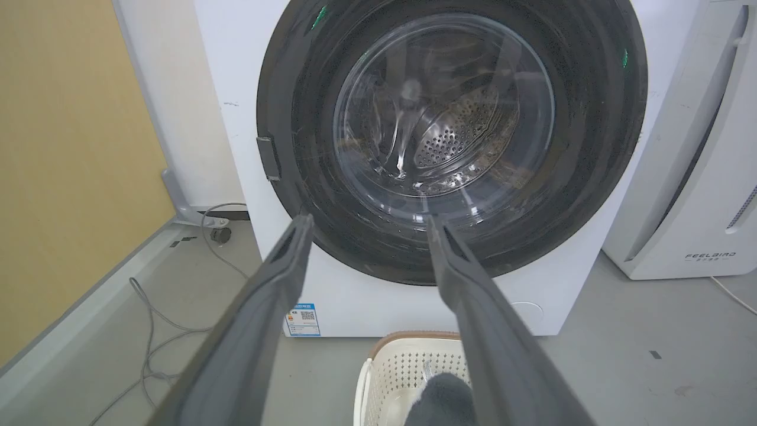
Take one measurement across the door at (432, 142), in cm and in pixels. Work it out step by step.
Real size ≈ 47.8 cm
Endpoints: (257, 142), (634, 142)
Apparent size = 634 - 257 = 377 px
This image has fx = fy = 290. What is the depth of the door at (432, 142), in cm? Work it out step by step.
Depth = focal length · real size / apparent size = 290 · 47.8 / 377 = 36.8 cm
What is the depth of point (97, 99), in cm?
73.7
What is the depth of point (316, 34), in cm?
31.7
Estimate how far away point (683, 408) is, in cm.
50.5
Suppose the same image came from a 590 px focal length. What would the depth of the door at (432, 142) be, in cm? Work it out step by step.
Depth = focal length · real size / apparent size = 590 · 47.8 / 377 = 74.8 cm
